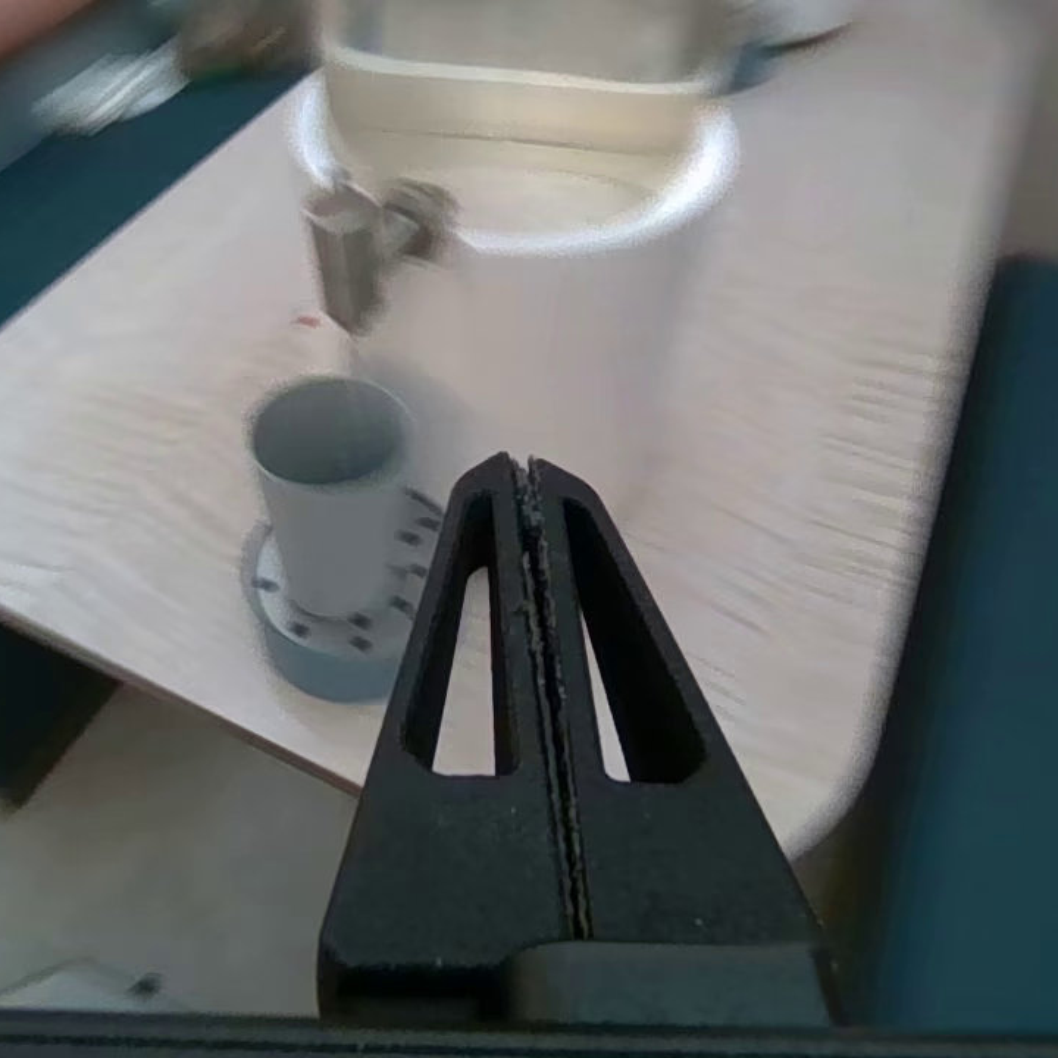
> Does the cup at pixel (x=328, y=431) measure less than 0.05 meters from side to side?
No.
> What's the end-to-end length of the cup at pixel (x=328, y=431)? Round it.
Judging from the image, the cup at pixel (x=328, y=431) is about 12 centimeters long.
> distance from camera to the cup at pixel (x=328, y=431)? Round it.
The range from the camera to the cup at pixel (x=328, y=431) is 47 centimeters.
